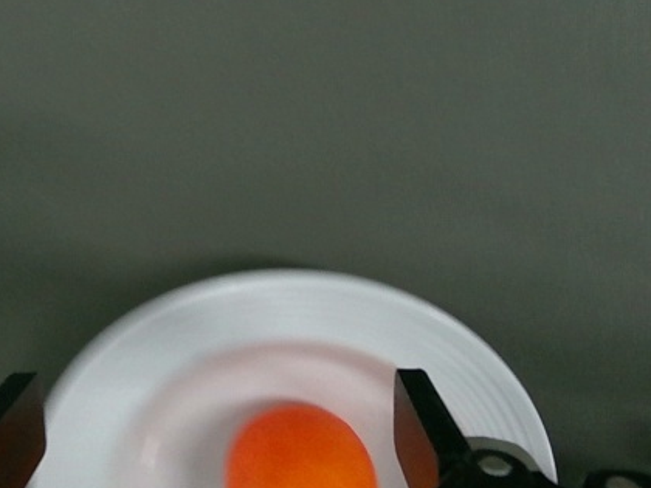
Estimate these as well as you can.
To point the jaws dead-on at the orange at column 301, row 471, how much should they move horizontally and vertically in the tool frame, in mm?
right: 27 millimetres and down: 55 millimetres
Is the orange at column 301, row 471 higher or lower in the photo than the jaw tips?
lower
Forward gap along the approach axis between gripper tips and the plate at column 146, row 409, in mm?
~89 millimetres
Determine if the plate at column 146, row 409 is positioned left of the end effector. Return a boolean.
true
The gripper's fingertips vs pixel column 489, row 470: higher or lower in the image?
higher
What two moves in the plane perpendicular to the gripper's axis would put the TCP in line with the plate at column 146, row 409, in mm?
left: 38 millimetres and down: 43 millimetres
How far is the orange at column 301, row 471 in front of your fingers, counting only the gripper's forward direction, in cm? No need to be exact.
~6 centimetres
